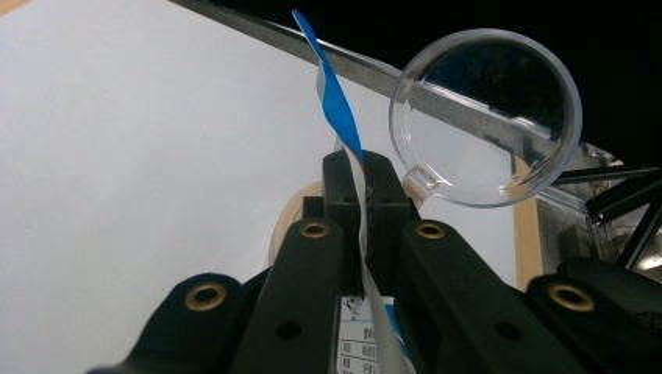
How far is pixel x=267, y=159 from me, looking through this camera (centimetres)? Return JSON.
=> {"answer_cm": 29.3}
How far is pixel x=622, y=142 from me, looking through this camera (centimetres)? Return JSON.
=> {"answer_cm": 114.8}
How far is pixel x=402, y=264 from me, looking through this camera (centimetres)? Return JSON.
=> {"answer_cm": 8.1}
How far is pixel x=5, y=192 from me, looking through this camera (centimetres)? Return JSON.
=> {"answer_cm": 22.1}
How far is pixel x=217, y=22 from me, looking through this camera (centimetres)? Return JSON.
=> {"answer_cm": 37.5}
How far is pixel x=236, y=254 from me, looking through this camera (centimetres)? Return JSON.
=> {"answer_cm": 24.0}
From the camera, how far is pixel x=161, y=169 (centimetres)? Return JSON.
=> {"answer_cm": 26.1}
